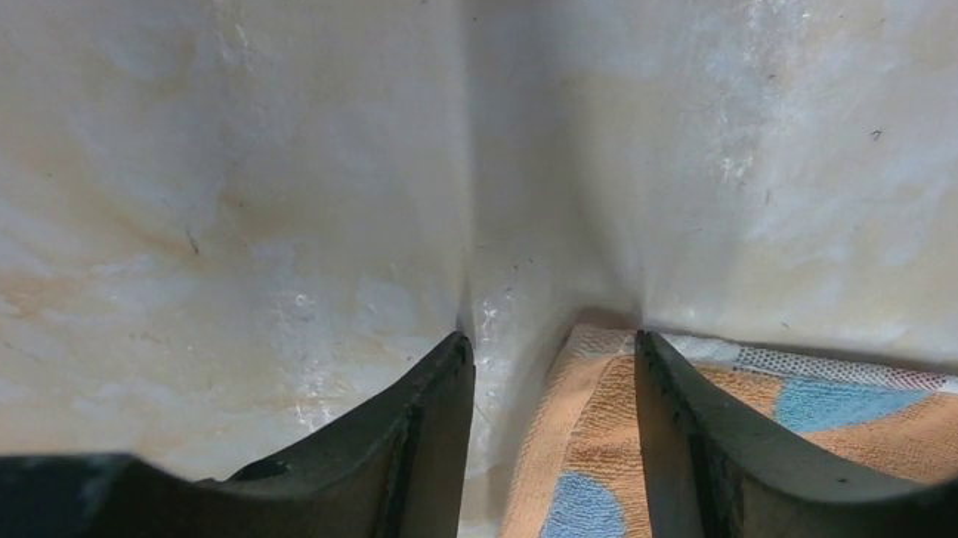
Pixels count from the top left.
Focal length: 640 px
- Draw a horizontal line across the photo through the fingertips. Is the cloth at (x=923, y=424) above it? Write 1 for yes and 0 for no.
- 0
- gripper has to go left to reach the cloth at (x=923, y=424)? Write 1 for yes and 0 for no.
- 0
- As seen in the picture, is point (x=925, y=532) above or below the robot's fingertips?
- below
